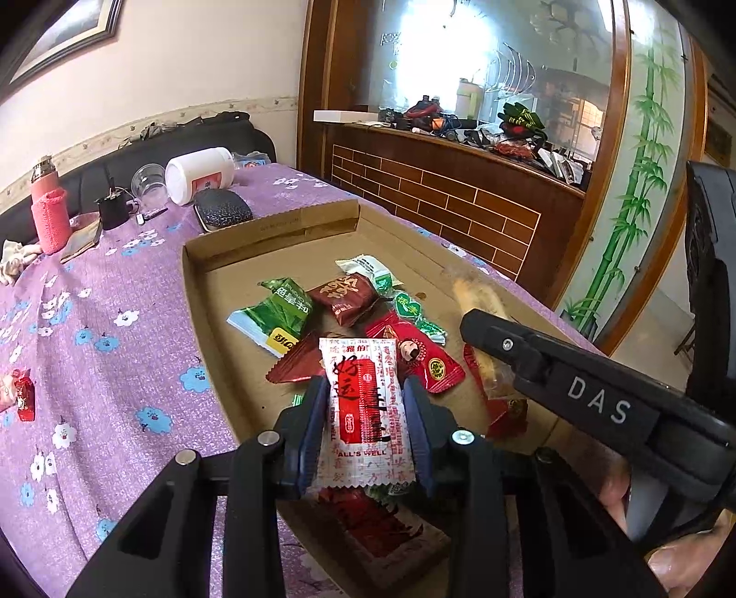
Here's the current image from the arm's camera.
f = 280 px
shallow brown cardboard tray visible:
Y
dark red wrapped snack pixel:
(347, 299)
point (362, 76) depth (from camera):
108.3 centimetres
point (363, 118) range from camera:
105.8 centimetres
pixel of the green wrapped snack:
(276, 313)
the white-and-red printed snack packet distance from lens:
10.9 centimetres
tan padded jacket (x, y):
not in this picture
